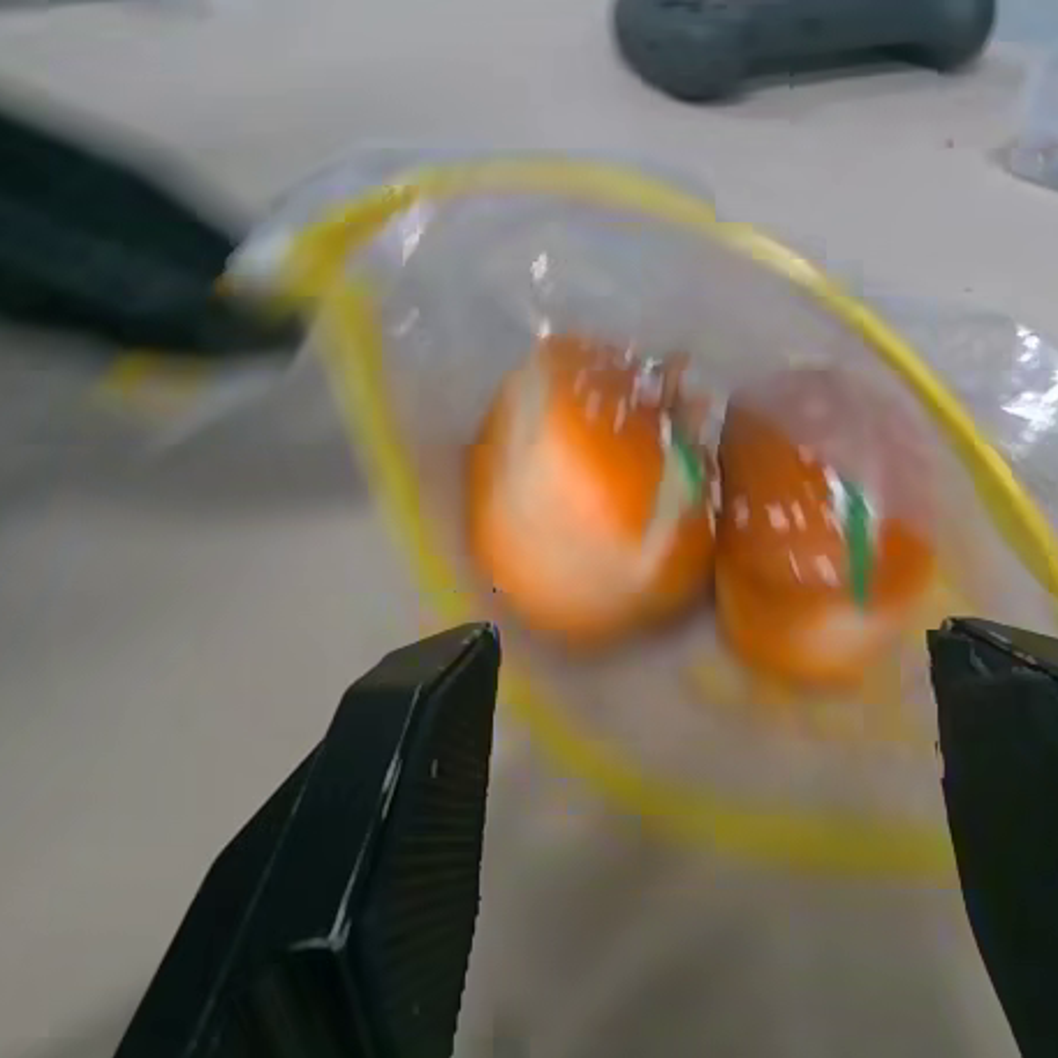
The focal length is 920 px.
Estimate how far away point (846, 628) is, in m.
0.16
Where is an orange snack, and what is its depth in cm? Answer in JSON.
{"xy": [591, 496], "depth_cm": 15.2}
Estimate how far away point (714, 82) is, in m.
0.42
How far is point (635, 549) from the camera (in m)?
0.15
